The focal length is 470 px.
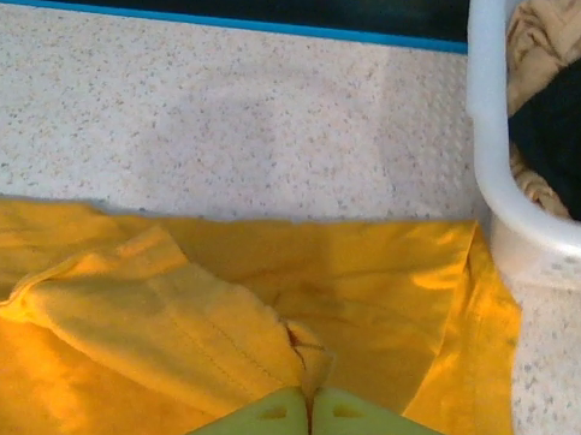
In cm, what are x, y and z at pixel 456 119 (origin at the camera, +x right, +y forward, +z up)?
(11.9, 33.6, 7.0)

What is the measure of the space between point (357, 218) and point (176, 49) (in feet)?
0.692

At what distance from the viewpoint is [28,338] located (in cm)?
26.1

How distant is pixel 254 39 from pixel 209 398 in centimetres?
29.9

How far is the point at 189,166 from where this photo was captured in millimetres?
324

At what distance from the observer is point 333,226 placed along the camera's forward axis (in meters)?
0.289

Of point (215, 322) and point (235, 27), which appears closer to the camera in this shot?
point (215, 322)

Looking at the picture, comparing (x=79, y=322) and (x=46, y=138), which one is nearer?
(x=79, y=322)

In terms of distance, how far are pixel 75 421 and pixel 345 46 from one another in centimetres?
32.0

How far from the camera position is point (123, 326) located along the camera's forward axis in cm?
20.4

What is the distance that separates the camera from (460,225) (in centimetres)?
28.1

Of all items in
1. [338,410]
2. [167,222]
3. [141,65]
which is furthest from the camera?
[141,65]

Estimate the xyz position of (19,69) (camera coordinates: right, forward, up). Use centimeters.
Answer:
(-21.5, 38.3, 11.8)

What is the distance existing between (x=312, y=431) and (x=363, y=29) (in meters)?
0.393

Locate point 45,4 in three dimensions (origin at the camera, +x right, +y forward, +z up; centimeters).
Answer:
(-21.9, 43.2, 19.1)

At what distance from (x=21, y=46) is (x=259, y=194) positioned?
0.253 m

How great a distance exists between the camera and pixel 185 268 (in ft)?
0.750

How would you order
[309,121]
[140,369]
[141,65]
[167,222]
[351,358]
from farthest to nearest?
[141,65], [309,121], [167,222], [351,358], [140,369]

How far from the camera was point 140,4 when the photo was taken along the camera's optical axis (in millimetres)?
435

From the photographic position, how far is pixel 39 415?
0.240 meters

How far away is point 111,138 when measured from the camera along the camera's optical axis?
1.115ft

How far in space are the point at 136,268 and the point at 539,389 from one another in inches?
8.46
